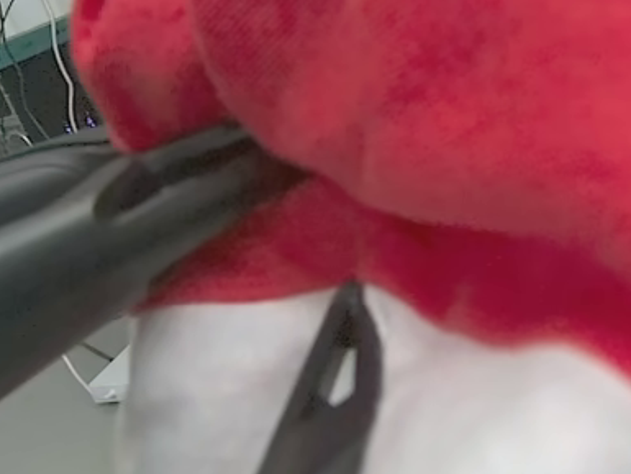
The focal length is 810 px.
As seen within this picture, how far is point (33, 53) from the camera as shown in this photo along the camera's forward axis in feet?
5.161

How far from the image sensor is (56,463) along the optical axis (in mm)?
1183

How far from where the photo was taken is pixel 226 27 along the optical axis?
0.079 metres

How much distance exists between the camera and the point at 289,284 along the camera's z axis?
9.7 cm

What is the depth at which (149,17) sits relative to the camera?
9.2 cm
